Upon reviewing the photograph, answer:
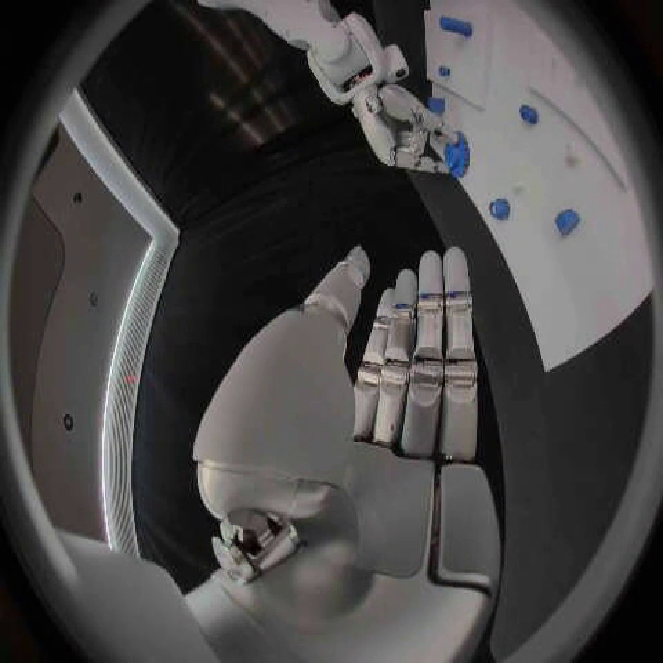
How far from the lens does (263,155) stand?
1077mm

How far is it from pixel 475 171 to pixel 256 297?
0.81 meters

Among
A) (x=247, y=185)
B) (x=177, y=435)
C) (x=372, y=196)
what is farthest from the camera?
(x=247, y=185)

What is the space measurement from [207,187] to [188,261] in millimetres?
502

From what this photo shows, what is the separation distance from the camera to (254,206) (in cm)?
106.6

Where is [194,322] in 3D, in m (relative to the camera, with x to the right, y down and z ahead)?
(-0.725, -0.038, 0.802)

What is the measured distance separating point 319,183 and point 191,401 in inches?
44.65

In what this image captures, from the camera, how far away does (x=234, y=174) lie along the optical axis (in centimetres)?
109.6

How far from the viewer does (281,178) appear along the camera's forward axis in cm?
111.2

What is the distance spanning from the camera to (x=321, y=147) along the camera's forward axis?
1067 mm

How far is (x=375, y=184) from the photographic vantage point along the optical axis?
34.65 inches

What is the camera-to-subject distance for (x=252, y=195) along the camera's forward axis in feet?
3.71

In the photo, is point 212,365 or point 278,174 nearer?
point 212,365

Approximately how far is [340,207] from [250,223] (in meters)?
0.56

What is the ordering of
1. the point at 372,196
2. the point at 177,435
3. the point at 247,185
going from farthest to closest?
the point at 247,185, the point at 372,196, the point at 177,435

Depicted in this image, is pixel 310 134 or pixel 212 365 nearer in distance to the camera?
pixel 212 365

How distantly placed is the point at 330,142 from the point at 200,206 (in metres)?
1.08

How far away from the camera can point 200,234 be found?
1099mm

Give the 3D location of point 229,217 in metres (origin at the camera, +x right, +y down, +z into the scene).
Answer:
(-0.731, -0.634, 1.092)

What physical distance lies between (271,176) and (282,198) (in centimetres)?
34.6

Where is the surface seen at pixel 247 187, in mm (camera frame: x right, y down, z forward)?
(-676, -896, 1199)

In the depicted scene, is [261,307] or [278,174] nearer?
[261,307]

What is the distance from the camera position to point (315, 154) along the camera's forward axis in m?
1.09
